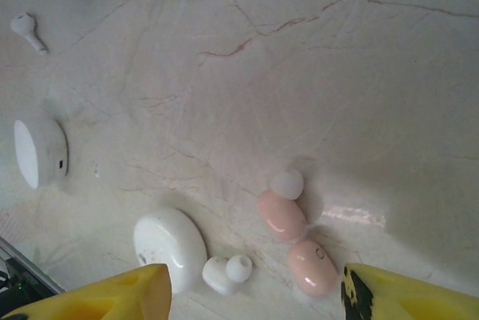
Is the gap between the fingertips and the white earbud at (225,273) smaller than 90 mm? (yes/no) yes
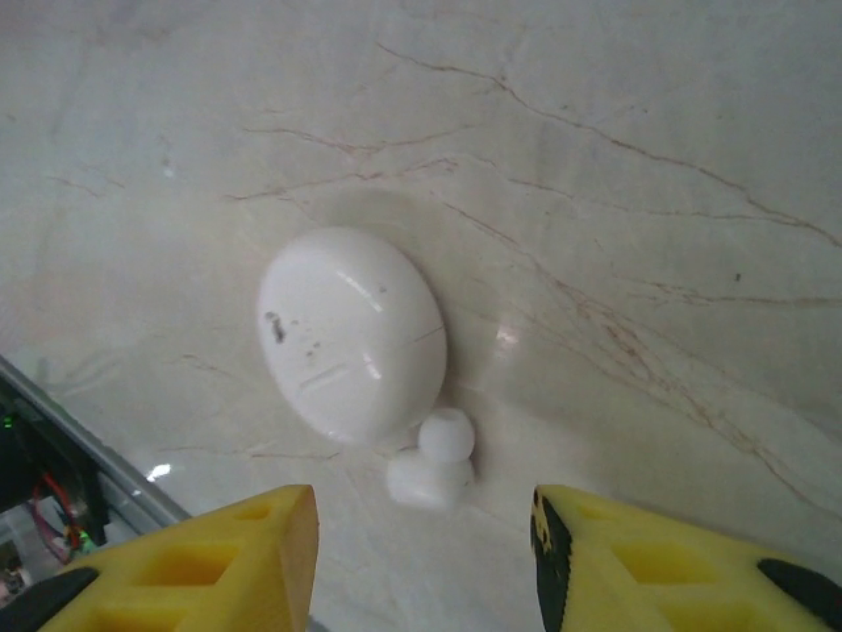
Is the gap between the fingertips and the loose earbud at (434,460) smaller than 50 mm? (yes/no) yes
